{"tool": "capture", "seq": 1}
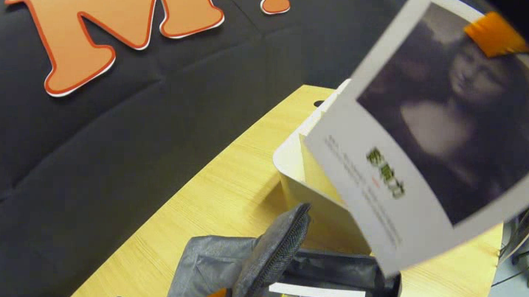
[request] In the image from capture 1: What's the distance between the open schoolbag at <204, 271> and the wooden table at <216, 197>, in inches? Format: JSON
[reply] {"estimate_in": 8.6}
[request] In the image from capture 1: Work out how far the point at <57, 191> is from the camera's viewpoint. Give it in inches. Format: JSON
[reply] {"estimate_in": 11.4}
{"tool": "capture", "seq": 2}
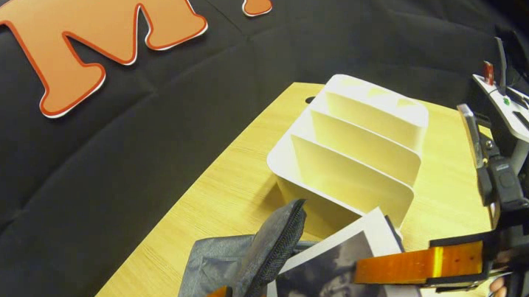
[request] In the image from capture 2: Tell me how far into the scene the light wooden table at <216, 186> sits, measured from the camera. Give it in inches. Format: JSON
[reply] {"estimate_in": 23.7}
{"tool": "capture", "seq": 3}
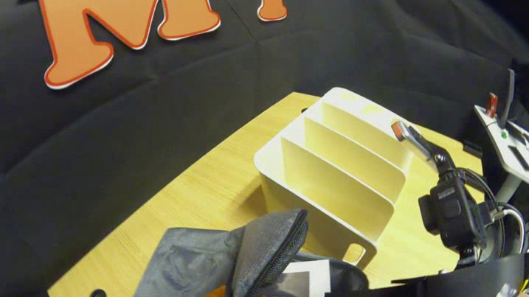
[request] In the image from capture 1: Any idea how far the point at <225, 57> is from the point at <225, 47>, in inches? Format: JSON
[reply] {"estimate_in": 1.1}
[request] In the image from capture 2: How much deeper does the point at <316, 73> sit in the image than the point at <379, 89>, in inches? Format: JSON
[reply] {"estimate_in": 21.7}
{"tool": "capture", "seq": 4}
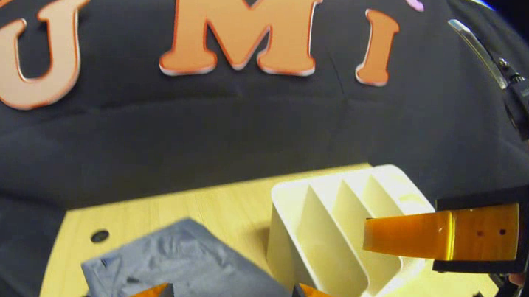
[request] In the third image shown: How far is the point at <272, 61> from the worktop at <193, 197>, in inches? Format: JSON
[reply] {"estimate_in": 20.8}
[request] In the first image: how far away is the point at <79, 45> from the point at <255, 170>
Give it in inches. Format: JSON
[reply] {"estimate_in": 19.9}
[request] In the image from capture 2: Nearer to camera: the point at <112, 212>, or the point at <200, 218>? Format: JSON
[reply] {"estimate": "point at <112, 212>"}
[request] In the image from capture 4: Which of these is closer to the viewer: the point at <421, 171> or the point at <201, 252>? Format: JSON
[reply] {"estimate": "point at <201, 252>"}
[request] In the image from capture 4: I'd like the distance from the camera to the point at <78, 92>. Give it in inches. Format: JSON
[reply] {"estimate_in": 15.2}
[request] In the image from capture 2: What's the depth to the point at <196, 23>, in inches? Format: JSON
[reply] {"estimate_in": 17.1}
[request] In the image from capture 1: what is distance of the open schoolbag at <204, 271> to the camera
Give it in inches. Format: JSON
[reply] {"estimate_in": 14.3}
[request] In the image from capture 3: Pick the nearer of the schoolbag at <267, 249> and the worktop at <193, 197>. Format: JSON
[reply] {"estimate": "schoolbag"}
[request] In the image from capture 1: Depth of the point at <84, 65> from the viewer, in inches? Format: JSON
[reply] {"estimate_in": 10.6}
